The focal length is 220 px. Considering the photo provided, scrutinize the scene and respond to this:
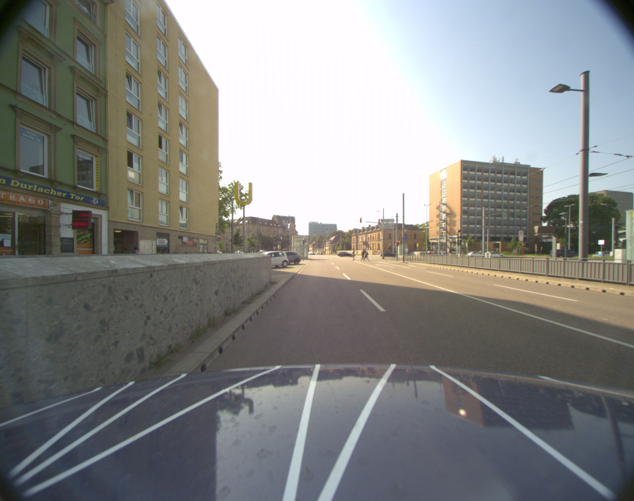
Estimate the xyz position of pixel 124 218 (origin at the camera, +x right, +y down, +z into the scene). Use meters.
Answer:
(-13.10, -2.36, 15.04)

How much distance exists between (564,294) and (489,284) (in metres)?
2.49

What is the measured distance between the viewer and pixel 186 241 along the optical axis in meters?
22.2

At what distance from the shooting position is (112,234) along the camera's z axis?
14.2 m

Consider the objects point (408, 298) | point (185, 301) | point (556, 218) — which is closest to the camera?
point (185, 301)

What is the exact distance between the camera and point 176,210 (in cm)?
2064

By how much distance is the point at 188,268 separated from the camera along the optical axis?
396cm

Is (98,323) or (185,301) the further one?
(185,301)

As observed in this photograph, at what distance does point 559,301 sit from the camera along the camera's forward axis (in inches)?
281

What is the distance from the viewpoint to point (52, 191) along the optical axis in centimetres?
1102

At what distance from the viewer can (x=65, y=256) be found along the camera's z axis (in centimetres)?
1166

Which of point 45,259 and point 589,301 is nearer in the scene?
point 589,301

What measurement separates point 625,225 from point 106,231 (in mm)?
35246

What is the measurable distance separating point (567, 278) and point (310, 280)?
1186 centimetres

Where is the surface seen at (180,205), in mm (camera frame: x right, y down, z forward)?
(-13116, -4545, 21238)

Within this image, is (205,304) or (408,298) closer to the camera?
(205,304)

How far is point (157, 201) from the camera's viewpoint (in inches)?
712

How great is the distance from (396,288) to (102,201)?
58.2ft

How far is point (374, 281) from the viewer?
436 inches

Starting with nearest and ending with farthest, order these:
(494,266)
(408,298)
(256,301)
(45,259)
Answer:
1. (256,301)
2. (408,298)
3. (45,259)
4. (494,266)

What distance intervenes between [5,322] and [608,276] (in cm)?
1512

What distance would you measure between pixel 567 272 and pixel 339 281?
33.6 feet

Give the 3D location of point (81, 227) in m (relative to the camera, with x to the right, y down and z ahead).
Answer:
(-12.40, -1.33, 11.66)
